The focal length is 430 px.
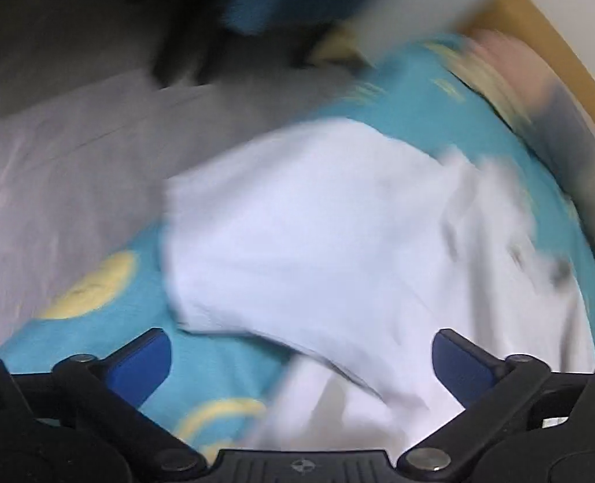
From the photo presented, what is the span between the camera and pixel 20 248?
52.0cm

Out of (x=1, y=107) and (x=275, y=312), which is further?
(x=1, y=107)

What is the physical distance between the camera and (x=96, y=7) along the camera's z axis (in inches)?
31.17

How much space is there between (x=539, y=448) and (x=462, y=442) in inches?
0.54

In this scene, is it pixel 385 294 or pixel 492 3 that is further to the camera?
pixel 492 3

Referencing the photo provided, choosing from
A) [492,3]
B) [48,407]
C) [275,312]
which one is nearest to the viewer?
[48,407]

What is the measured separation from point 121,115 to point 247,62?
0.394 meters

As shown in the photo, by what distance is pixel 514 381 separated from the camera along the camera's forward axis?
8.3 cm

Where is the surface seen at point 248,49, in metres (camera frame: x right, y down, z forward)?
(-0.125, -0.485, 1.007)

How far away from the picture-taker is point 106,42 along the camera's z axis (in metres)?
0.765

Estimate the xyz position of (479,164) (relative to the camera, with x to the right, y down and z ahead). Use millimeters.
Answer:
(194, -80, 423)

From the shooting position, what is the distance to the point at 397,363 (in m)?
0.227

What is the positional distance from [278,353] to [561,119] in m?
0.662

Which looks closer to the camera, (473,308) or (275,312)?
(275,312)

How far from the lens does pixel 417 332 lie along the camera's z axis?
247 mm

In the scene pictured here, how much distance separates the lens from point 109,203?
0.634 m

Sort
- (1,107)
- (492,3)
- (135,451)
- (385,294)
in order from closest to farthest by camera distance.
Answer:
(135,451) → (385,294) → (1,107) → (492,3)

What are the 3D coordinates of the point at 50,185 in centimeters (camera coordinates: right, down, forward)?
(-38.4, -8.3, 58.3)

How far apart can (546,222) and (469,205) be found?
21.6cm

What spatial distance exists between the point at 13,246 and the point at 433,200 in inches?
21.55

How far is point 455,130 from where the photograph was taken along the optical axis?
43.2cm

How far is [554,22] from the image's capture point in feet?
2.821

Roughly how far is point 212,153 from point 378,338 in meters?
0.649
